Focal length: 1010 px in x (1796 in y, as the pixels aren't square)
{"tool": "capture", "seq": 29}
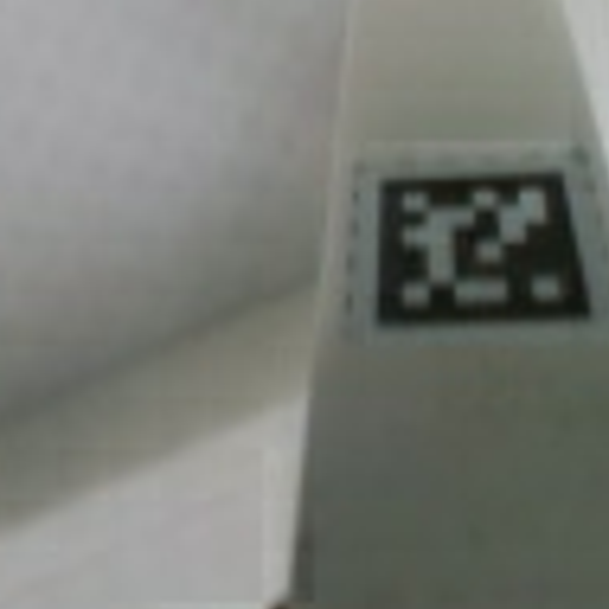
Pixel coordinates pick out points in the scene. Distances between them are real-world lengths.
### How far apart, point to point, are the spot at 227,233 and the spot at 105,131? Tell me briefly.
The distance is about 2.4 cm.

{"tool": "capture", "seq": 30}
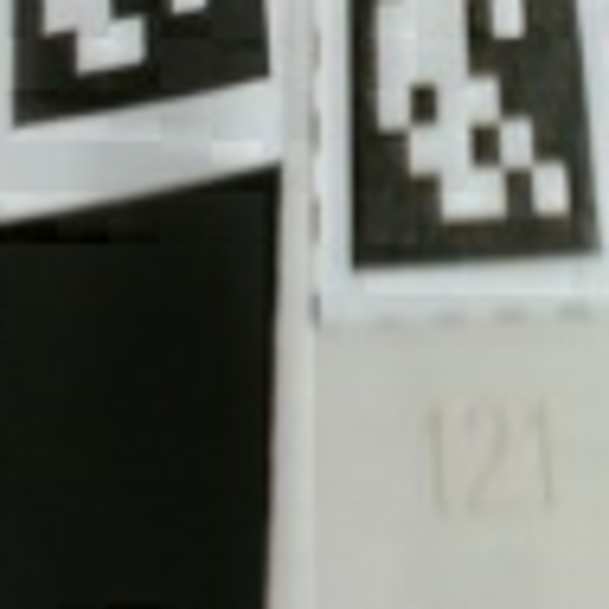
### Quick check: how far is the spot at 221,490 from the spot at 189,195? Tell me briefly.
approx 3.4 cm

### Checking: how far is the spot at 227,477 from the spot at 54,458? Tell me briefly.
Around 2.9 cm, point to point.

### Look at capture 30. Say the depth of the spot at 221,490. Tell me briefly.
Depth: 17.6 cm.

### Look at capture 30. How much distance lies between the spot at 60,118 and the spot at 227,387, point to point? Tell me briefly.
Around 4.7 cm, point to point.

